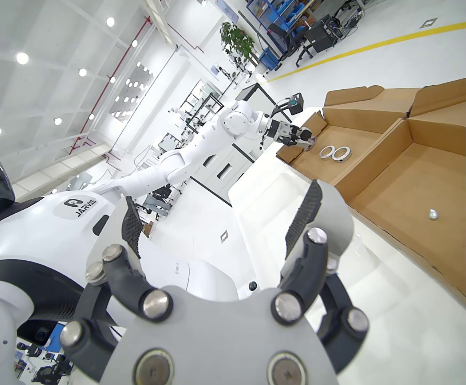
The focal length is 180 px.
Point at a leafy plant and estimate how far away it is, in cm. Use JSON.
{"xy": [237, 42], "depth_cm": 359.2}
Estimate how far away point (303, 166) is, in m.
0.600
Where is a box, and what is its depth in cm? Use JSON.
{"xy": [410, 170], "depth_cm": 33.0}
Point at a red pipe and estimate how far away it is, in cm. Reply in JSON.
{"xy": [147, 19], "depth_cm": 476.0}
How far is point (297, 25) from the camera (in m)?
3.454
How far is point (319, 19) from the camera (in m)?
2.854
